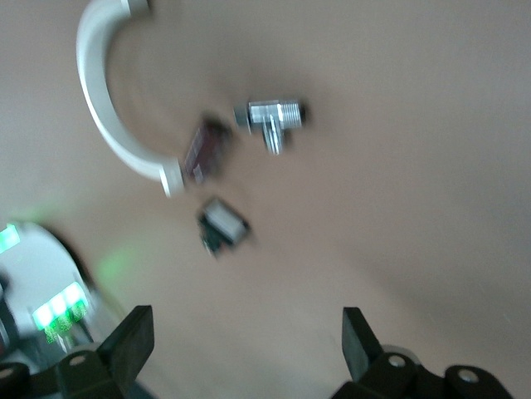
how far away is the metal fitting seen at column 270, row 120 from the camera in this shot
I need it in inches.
~10.3 inches

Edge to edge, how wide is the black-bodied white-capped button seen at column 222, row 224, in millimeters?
~54 millimeters

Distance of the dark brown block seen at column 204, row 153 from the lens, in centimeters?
~30.1 centimeters

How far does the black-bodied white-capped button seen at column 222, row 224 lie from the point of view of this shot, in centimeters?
~33.1 centimeters

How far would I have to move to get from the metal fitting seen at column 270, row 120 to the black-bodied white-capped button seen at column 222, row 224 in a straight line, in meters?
~0.123 meters

